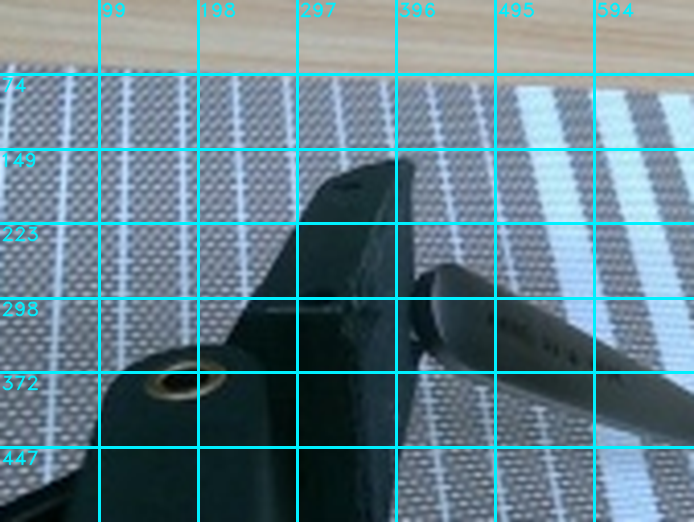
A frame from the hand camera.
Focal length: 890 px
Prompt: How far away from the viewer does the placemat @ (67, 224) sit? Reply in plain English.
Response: Approximately 8.5 inches.

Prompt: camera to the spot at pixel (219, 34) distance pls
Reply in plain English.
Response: It's 9.7 inches away.

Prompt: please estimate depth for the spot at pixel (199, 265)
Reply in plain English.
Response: Depth: 8.4 inches.

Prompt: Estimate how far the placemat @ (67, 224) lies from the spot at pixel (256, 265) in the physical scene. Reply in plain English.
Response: Around 1.7 inches.

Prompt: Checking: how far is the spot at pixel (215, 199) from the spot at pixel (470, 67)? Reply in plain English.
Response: Somewhere around 3.2 inches.

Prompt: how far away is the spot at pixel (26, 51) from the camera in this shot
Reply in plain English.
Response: I'd estimate 9.4 inches.

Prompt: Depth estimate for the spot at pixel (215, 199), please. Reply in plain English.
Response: Estimated at 8.8 inches.

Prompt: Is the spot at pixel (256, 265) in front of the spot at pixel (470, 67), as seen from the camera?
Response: Yes

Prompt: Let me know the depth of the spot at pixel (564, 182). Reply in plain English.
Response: Depth: 9.3 inches.

